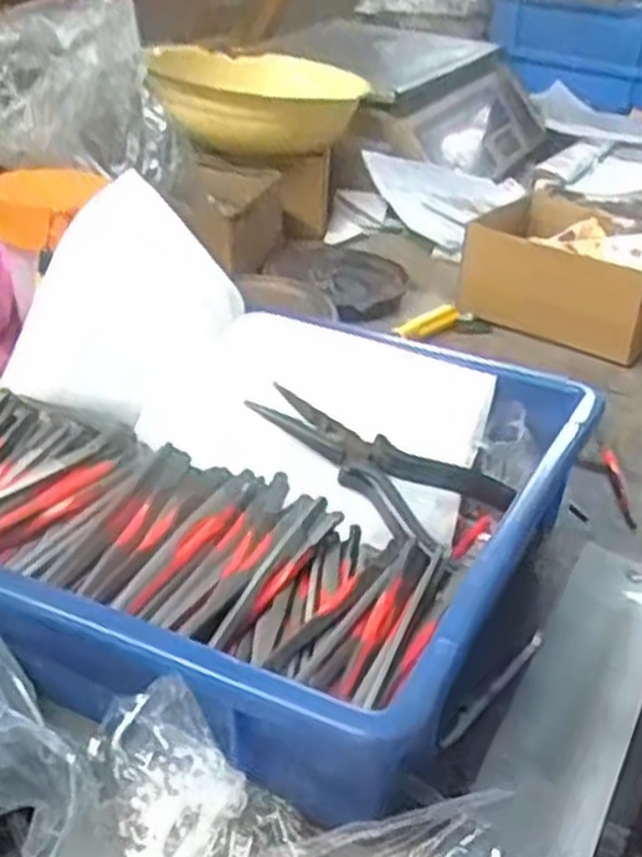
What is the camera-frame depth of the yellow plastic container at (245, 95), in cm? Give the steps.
Edge pixels: (147, 68), (369, 89)
Real size across the line of sight ≈ 19.6 cm
Size in the image = sqrt((369 - 147)^2 + (89 - 68)^2) = 223 px
Focal length ≈ 950 px
Distance = focal length * real size / size in the image = 950 * 19.6 / 223 = 83.5 cm
